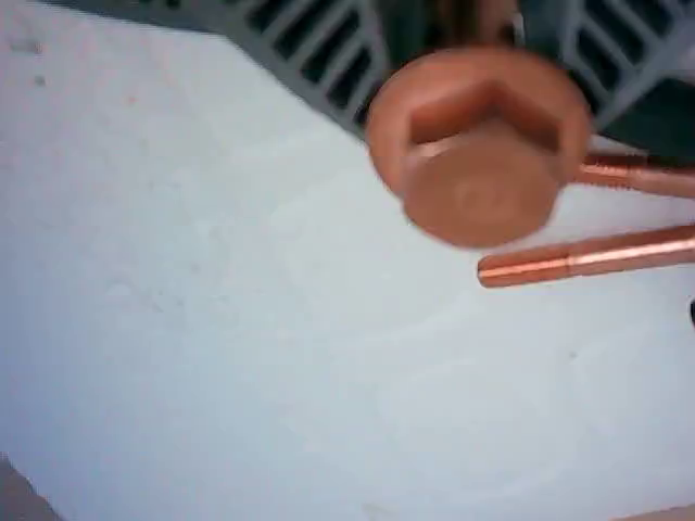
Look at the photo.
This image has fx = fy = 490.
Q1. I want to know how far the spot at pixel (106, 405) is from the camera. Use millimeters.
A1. 212

